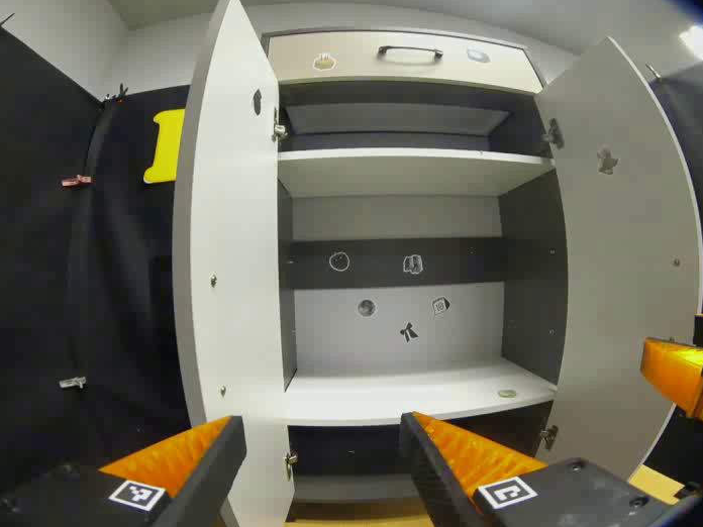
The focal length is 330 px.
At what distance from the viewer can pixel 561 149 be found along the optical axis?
1.483ft

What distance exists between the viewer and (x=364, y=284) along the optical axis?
731 mm

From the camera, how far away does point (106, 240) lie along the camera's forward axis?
817mm

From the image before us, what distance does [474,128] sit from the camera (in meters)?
0.703

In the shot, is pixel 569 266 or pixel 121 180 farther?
pixel 121 180

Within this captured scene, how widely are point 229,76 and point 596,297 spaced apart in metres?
0.572

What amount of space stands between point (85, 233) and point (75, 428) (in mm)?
725

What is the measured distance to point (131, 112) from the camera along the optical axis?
34.23 inches

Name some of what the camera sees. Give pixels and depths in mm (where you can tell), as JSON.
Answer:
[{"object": "tall white-and-dark-grey shoe cabinet", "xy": [403, 173], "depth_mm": 572}, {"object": "dark handle", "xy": [411, 51], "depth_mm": 497}, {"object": "matching white panel door", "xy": [630, 274]}]

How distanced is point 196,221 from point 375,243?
1.831 ft

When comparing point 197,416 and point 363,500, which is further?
point 363,500

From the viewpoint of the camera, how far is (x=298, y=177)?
1.897ft

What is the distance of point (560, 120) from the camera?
17.10 inches

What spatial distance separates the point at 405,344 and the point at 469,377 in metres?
0.183

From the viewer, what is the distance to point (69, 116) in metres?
0.663

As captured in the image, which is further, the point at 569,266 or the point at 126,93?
the point at 126,93

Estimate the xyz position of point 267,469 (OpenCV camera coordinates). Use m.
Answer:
(-0.094, 0.281, 0.302)

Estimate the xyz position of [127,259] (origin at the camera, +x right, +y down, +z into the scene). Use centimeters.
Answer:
(-69.9, -1.5, 83.9)
